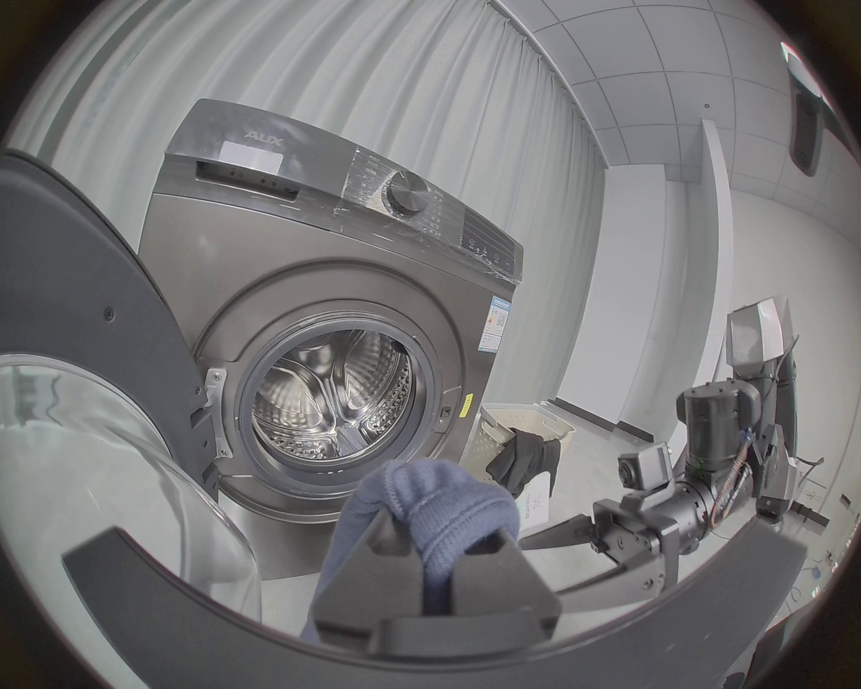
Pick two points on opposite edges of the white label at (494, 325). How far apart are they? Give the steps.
True span ≈ 11.1 cm
Opposite edges: (487, 351), (502, 299)
Apparent span = √((502 − 487)² + (351 − 299)²) = 54 px
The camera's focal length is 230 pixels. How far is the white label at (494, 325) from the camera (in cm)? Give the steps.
Distance from the camera = focal length × true span ÷ apparent span = 230 × 11.1 ÷ 54 = 47.3 cm
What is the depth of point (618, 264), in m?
1.89
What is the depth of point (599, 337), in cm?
202.0
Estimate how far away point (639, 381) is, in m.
1.81
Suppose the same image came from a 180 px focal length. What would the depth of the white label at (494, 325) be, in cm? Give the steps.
Distance from the camera = focal length × true span ÷ apparent span = 180 × 11.1 ÷ 54 = 37.0 cm
